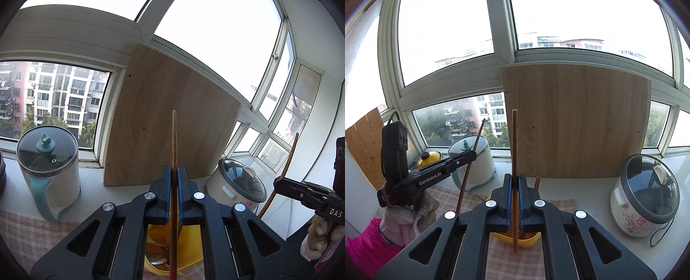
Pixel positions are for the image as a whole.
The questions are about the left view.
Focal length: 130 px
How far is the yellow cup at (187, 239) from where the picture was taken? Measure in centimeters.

23.4 centimeters.

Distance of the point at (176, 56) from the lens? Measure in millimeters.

375 millimeters.

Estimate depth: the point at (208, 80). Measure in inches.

15.8 inches.

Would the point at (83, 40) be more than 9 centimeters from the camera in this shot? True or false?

True.

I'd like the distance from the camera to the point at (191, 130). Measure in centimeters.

45.3 centimeters.

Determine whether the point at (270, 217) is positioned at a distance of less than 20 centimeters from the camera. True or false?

False.

